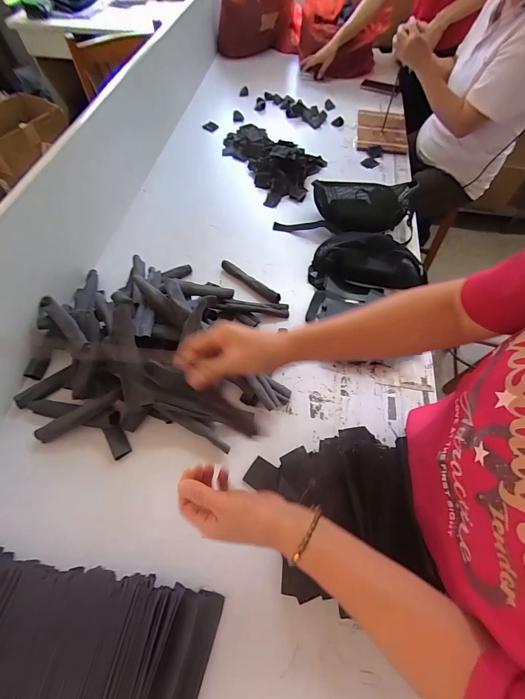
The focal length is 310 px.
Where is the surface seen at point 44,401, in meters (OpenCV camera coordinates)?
(-0.436, 0.105, 0.623)

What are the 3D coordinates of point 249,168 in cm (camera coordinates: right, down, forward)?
(-4.6, -61.9, 106.0)

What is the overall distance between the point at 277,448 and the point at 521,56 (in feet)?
3.832

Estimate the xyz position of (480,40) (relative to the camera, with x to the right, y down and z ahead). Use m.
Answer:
(0.652, -0.925, 0.931)

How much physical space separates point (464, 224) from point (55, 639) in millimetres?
2486

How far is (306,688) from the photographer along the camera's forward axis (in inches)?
17.44

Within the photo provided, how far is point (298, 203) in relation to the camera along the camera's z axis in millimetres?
977

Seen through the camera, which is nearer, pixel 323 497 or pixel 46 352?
pixel 323 497

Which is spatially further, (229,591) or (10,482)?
(10,482)

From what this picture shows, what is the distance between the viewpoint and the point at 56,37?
164.1 cm

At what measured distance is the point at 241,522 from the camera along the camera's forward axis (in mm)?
332

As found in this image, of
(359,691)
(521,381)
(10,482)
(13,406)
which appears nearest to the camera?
(521,381)

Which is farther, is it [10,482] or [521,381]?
[10,482]

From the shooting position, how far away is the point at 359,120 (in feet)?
3.931

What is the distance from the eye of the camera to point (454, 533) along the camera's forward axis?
0.306 meters

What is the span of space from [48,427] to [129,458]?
166 mm

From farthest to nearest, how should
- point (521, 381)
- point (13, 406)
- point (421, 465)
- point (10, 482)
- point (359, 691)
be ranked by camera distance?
point (13, 406) → point (10, 482) → point (359, 691) → point (421, 465) → point (521, 381)

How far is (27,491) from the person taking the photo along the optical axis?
1.863 ft

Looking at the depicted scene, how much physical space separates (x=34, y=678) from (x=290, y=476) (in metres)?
0.426

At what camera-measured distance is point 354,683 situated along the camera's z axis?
44.5 cm

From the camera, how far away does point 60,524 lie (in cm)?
53.9

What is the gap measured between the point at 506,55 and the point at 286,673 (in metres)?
1.420

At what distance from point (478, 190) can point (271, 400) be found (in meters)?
1.181
